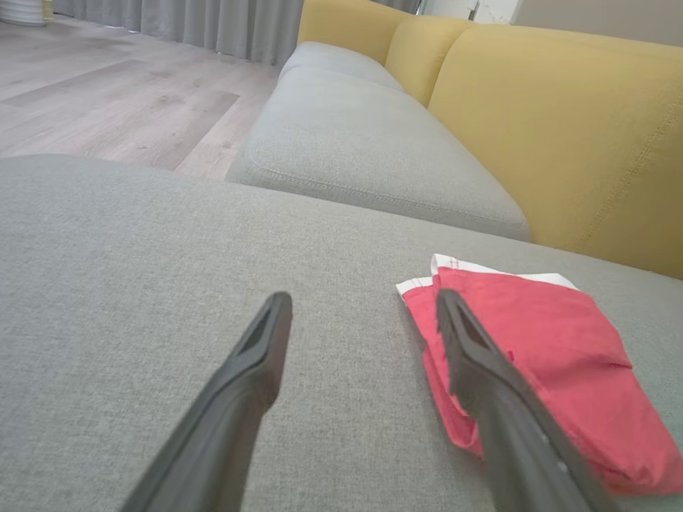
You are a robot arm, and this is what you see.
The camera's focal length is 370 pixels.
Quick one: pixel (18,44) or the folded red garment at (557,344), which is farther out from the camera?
pixel (18,44)
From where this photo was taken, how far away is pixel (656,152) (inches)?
21.0 in
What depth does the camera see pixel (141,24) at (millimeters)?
3196 mm
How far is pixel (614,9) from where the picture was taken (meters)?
1.028 m
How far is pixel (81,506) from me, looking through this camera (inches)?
5.7 in
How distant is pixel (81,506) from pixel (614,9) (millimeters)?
1519 mm
